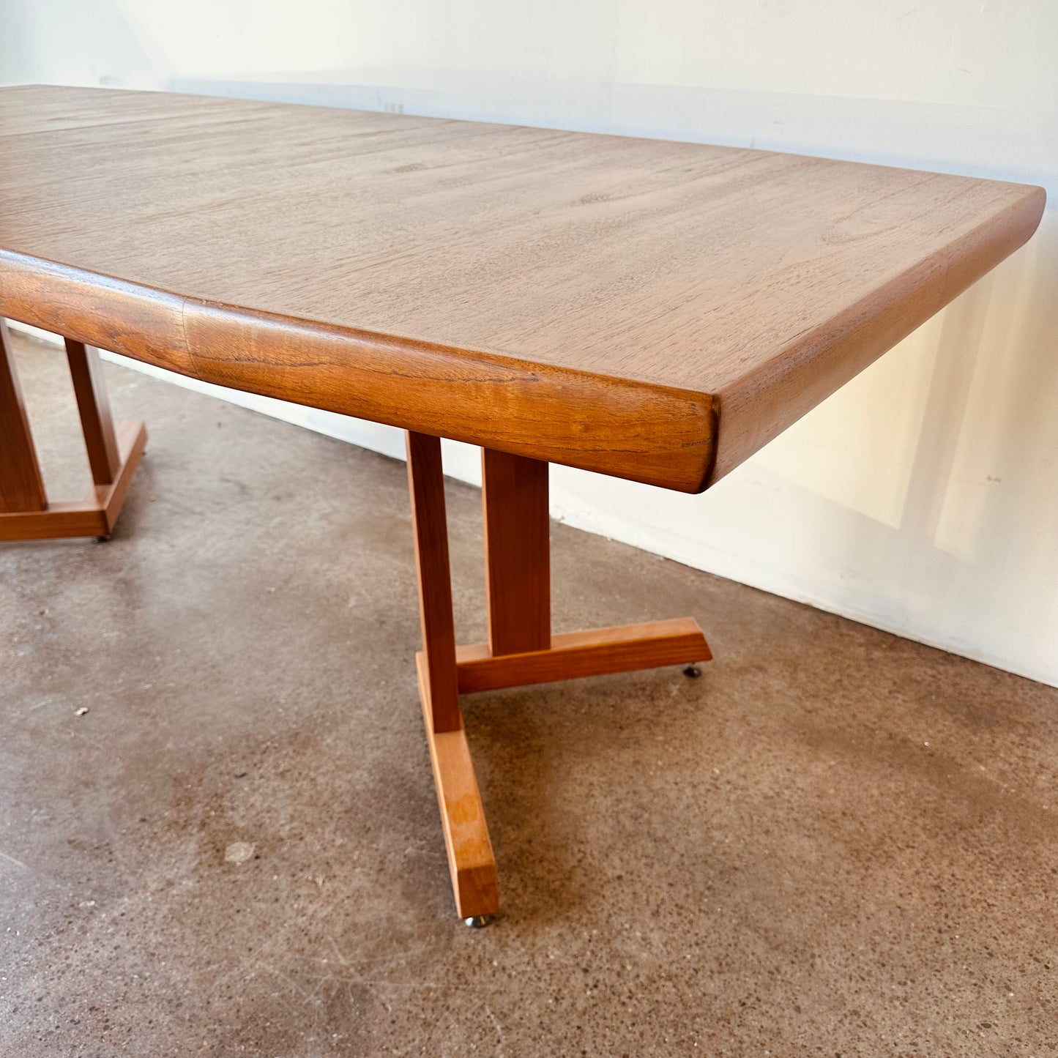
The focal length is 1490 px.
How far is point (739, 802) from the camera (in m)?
2.412
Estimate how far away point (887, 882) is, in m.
2.260
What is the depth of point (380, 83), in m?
3.182
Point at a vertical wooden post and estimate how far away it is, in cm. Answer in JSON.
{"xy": [433, 579], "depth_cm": 232.9}
